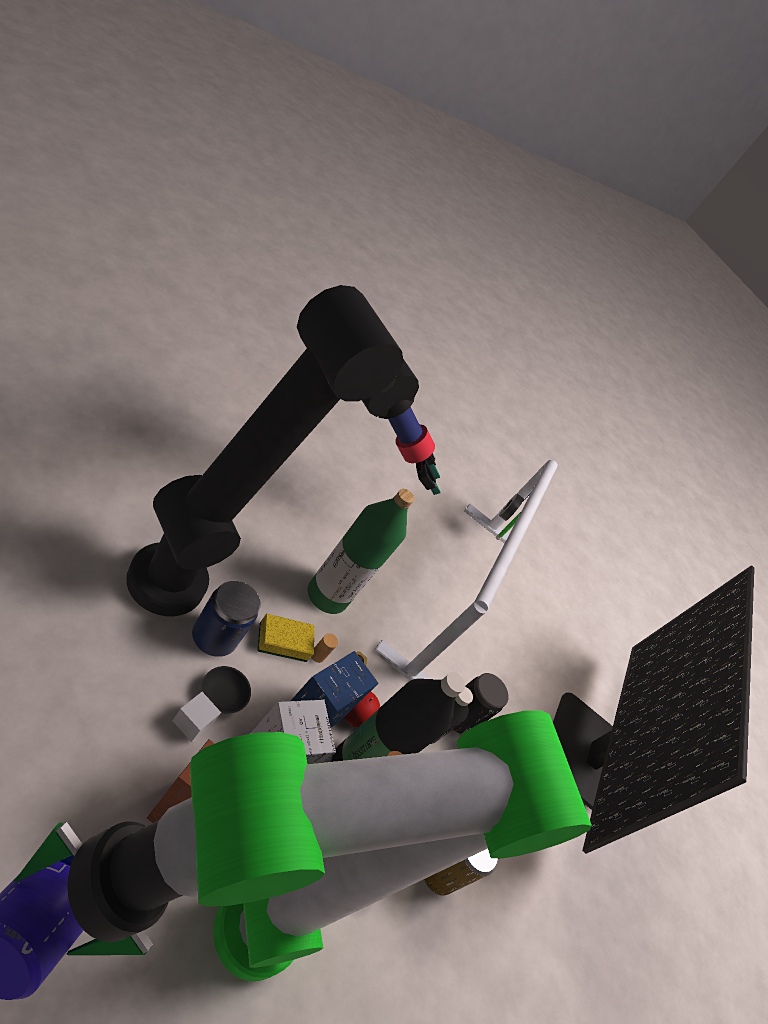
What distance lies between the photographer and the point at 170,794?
89.2cm

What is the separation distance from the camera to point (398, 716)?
1.00 meters

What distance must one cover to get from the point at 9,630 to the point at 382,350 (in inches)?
26.92

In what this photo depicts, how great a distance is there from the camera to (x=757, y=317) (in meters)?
4.65

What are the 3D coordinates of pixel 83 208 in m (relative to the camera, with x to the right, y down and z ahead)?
(-0.759, -0.766, 1.764)

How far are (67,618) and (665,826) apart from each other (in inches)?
47.52

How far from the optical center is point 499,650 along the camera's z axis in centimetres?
149.8

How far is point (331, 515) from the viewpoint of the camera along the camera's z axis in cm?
150.7

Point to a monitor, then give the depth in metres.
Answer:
(668, 720), 1.225 metres

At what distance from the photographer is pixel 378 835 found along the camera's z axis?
531mm

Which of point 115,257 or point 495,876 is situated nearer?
point 495,876

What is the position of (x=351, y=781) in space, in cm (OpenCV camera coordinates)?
(-2.5, 20.6, 53.5)

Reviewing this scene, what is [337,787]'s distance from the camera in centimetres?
52.8

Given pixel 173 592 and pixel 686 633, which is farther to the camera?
pixel 686 633

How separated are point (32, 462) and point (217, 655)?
0.48 metres

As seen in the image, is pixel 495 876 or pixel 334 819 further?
pixel 495 876

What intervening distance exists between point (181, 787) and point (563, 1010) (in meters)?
0.71

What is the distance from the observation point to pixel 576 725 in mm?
1456
